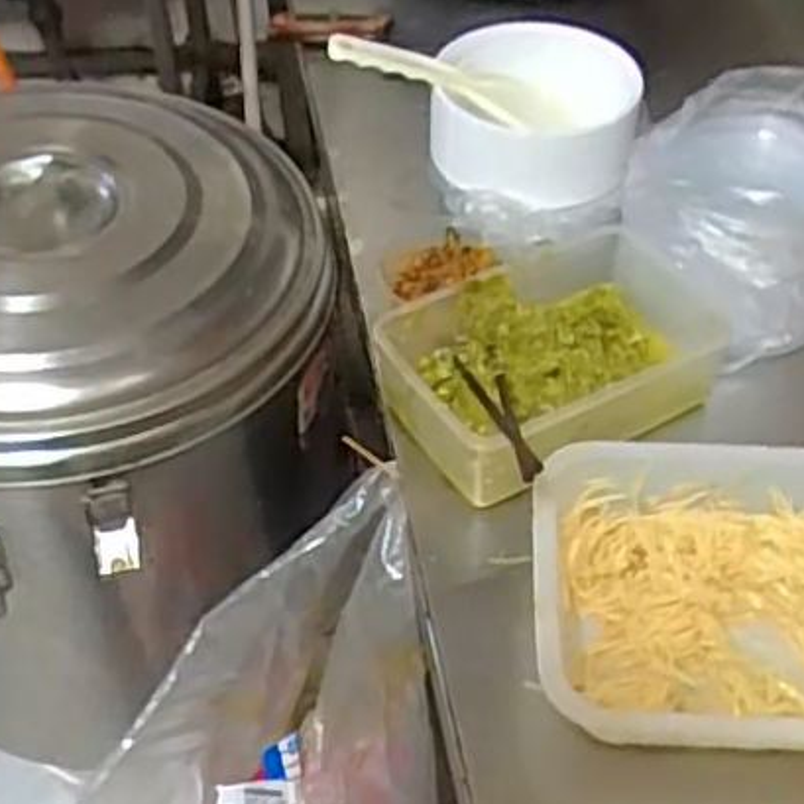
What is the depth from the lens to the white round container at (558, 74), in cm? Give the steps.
Opposite edges: (429, 105), (643, 105)
Physical size parallel to the image plane ≈ 17.9 cm
Size in pixels = 643 - 429 = 214 px
Focal length ≈ 1150 px
Distance = focal length * physical size / size in pixels = 1150 * 17.9 / 214 = 96.2 cm
